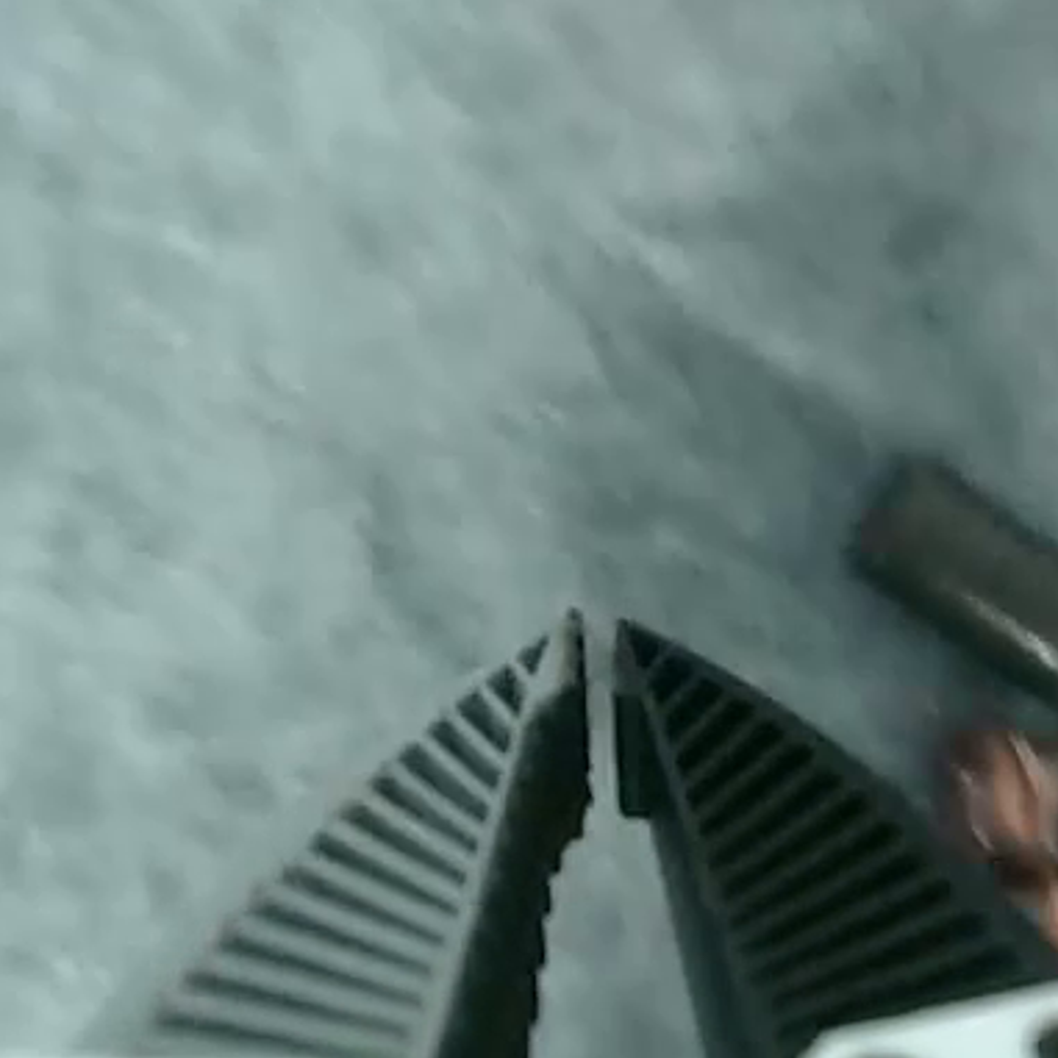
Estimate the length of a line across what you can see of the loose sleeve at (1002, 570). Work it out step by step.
Physical size ≈ 1.8 cm
Opposite edges: (954, 640), (1034, 526)
Size in pixels = √((1034 - 954)² + (640 - 526)²) = 139 px
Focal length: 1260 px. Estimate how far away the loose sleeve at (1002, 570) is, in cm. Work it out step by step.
Distance from the camera = focal length × physical size / size in pixels = 1260 × 1.8 / 139 = 16.3 cm
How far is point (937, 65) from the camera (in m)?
0.162
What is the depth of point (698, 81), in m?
0.160
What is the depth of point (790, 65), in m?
0.160
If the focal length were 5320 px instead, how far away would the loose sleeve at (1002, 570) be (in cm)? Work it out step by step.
Distance from the camera = focal length × physical size / size in pixels = 5320 × 1.8 / 139 = 68.9 cm
